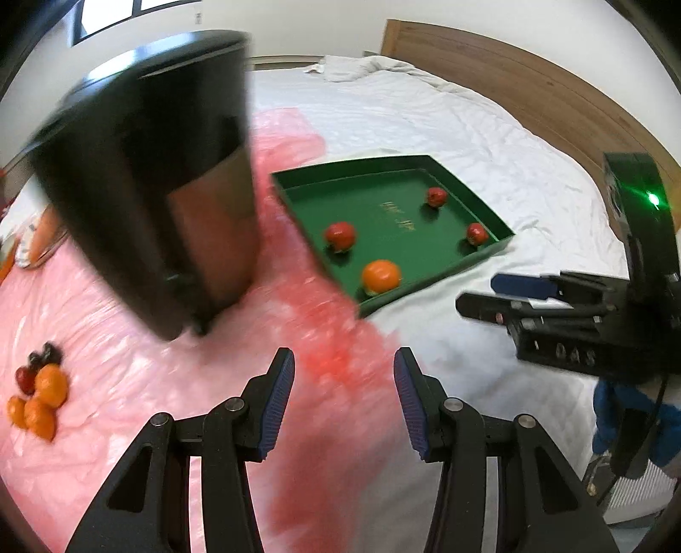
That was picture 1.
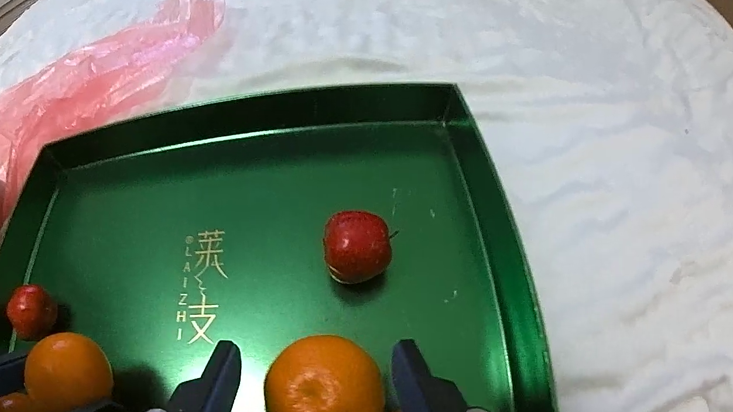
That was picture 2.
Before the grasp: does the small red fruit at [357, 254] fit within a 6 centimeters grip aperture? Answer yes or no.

Yes

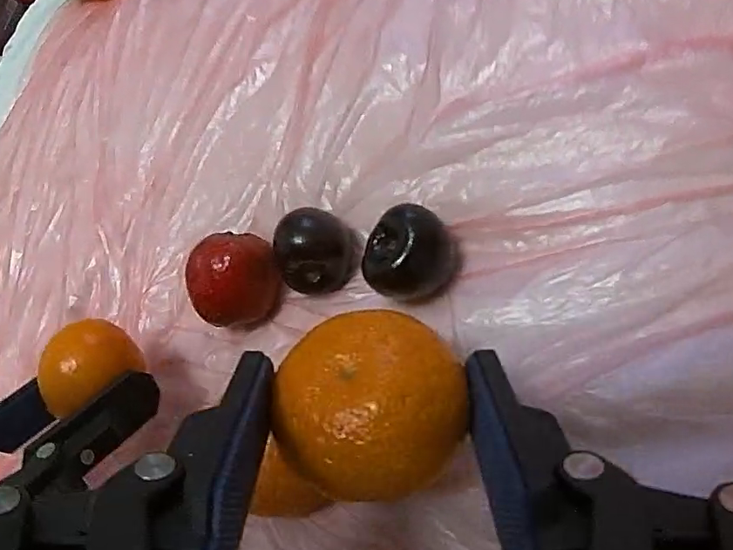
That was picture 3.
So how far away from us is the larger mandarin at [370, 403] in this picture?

9.9 centimeters

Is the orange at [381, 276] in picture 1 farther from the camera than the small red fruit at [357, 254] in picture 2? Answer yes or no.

Yes

